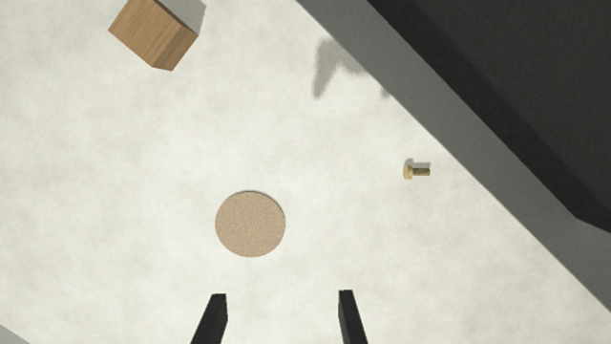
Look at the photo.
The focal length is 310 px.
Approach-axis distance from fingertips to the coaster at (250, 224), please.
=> 21.9 centimeters
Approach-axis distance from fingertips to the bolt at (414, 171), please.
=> 20.5 centimeters
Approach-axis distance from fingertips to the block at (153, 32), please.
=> 17.1 centimeters
